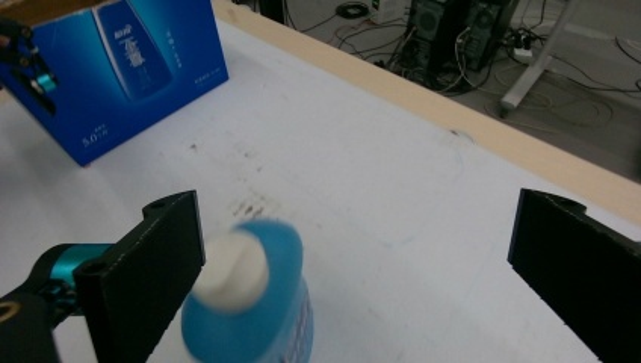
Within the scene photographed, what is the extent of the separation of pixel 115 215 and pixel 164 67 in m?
0.202

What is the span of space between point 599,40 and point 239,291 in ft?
8.369

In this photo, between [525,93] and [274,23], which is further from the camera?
[525,93]

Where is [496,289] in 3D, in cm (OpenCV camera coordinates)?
(17.1, 10.5, 31.6)

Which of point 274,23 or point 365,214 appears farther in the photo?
point 274,23

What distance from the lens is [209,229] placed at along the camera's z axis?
14.34 inches

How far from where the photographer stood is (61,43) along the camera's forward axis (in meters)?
0.339

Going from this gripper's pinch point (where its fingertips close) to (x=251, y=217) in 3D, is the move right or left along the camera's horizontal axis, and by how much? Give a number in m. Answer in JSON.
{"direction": "left", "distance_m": 0.086}

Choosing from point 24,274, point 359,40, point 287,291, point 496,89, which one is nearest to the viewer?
point 287,291

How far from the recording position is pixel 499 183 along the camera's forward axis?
39.6cm

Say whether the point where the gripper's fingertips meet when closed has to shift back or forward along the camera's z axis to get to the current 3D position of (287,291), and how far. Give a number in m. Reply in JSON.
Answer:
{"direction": "forward", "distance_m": 0.041}

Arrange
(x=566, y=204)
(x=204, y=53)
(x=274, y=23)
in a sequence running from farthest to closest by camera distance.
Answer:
1. (x=274, y=23)
2. (x=204, y=53)
3. (x=566, y=204)

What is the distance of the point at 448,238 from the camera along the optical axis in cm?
35.2

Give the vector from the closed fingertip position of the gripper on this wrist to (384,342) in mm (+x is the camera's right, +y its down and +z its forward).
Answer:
(48, 136, 177)

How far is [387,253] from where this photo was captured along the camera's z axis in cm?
34.3

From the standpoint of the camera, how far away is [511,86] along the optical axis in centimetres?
167.9

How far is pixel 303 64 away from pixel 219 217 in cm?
31.6

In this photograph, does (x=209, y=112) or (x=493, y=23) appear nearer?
(x=209, y=112)

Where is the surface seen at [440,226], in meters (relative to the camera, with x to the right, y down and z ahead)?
(0.133, 0.050, 0.361)

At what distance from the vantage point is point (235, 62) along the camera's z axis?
1.859ft

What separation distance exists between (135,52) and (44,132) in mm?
202

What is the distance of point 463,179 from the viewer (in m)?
0.401

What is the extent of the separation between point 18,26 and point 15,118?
25.5cm

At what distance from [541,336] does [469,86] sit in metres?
1.654

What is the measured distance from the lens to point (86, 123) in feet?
1.306

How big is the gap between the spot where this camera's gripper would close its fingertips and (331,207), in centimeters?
26.7

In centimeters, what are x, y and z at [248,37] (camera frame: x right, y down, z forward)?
(-13.5, -27.2, 62.0)
